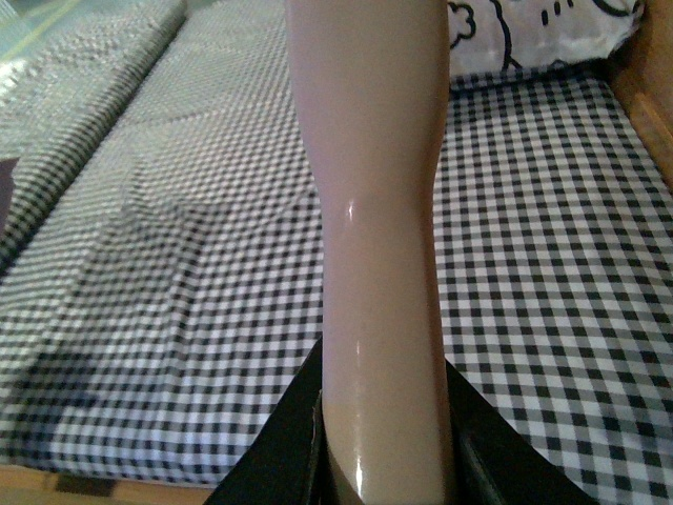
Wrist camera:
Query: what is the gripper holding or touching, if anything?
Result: seemingly a smooth pinkish-beige object
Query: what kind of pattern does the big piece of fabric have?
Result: it has a small dark and white checkered pattern.
Query: Which is farther from the spot the photo was taken from, the spot at pixel (378, 480) or the spot at pixel (553, 343)?
Result: the spot at pixel (553, 343)
Query: Check whether the spot at pixel (217, 194) lies at a greater depth than the spot at pixel (176, 85).
Result: no
Query: quick check: the spot at pixel (532, 395) or the point at (373, 210) closer to cam?
Result: the point at (373, 210)
Query: Which is further off, the spot at pixel (469, 218) or the spot at pixel (381, 48)?
Result: the spot at pixel (469, 218)
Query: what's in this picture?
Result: a smooth pinkish-beige object stands up close to the camera, with a bed-like surface covered in dark and white checkered fabric behind it.
